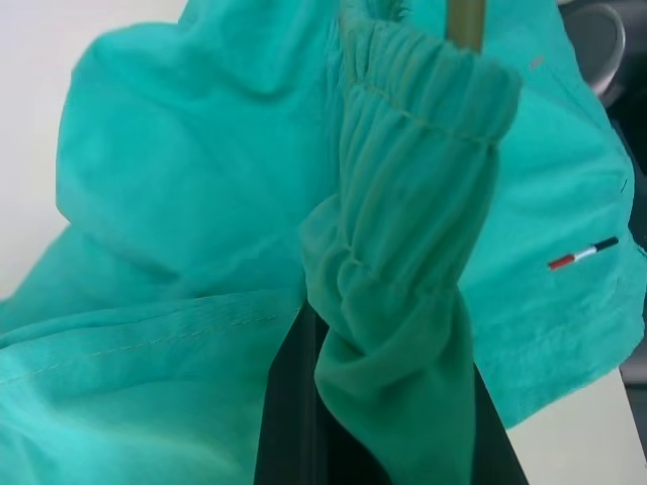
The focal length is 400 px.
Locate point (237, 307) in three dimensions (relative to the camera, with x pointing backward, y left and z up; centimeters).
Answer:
(-10.4, 2.2, -1.6)

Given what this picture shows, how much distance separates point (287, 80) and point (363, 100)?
0.069 metres

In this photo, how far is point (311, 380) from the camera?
0.198 ft

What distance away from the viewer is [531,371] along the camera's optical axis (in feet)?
0.354

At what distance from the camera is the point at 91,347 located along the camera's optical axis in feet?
0.347

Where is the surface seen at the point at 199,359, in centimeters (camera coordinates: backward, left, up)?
(-10.0, 3.1, -2.8)

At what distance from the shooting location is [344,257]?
0.065 meters

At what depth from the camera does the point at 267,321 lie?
3.85 inches

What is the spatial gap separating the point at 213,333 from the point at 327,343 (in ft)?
0.160

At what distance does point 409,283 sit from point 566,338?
0.248 ft

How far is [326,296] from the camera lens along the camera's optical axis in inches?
2.54

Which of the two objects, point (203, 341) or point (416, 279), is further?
point (203, 341)

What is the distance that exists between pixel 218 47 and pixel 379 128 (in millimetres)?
95

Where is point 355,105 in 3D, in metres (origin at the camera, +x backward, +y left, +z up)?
(-0.070, -0.006, 0.025)

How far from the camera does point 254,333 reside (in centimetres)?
9.7

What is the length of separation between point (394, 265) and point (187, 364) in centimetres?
6.6

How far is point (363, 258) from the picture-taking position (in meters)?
0.062

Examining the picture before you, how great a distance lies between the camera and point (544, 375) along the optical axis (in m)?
0.109

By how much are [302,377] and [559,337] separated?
8.3cm

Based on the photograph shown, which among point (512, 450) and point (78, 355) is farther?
point (78, 355)
